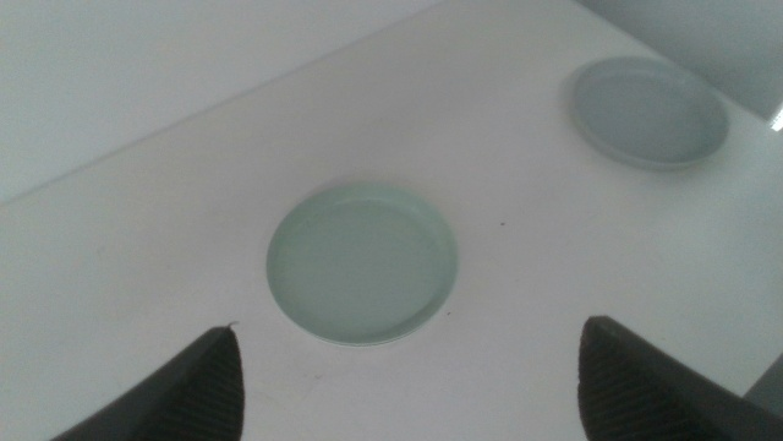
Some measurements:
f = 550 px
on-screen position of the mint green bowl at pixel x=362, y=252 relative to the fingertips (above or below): Above
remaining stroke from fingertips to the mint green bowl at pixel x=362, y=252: 15.9 inches
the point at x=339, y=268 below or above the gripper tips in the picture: Above
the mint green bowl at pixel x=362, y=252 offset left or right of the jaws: Left by 1.3 inches
